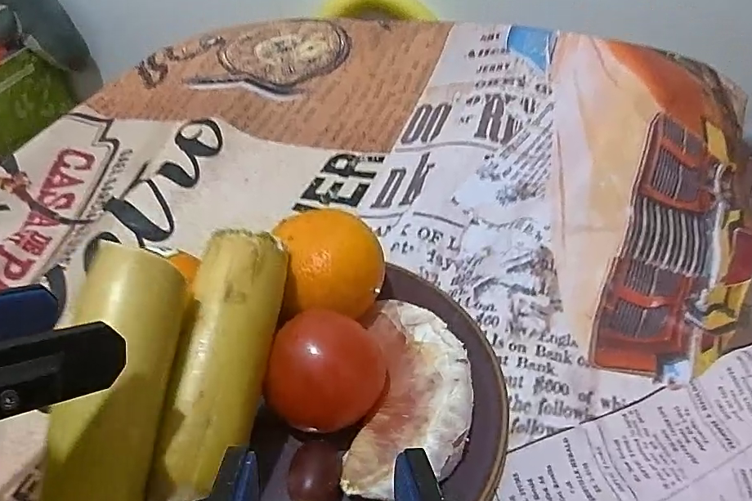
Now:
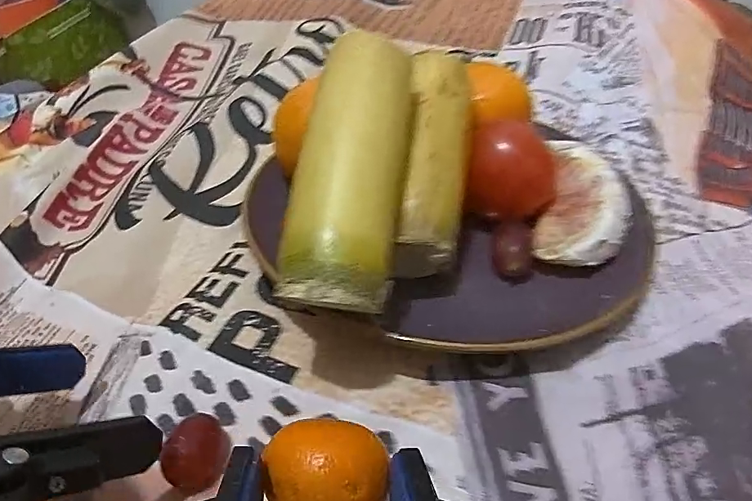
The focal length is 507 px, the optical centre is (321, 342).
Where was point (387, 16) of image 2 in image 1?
[275, 111]
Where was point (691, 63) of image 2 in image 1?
[614, 156]
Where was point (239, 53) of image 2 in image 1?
[119, 163]
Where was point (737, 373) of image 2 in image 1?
out of view
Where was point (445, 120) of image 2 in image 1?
[226, 340]
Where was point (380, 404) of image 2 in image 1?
out of view
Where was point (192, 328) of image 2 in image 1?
out of view
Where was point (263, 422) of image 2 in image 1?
out of view
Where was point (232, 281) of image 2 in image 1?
hidden
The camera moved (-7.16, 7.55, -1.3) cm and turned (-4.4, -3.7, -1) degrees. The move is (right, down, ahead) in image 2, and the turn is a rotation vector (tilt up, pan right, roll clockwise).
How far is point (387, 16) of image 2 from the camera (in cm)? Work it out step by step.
Match in image 1: (275, 111)
Lens distortion: too large to triangulate
Depth ~ 39.4 cm
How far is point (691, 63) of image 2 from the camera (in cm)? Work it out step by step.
Match in image 1: (614, 156)
Lens distortion: too large to triangulate
Depth ~ 26.4 cm
